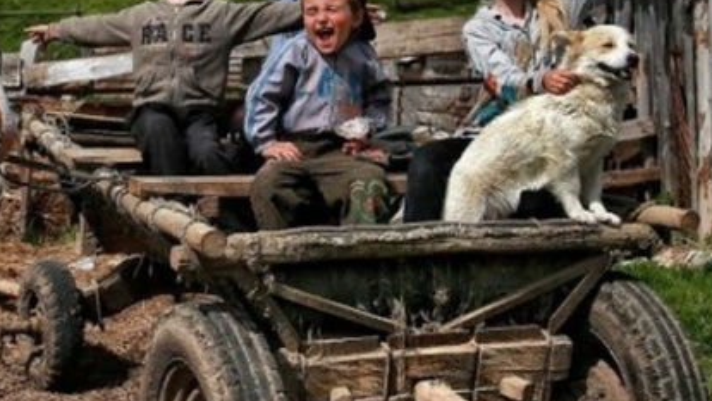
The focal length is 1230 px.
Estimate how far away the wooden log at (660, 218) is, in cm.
456.6
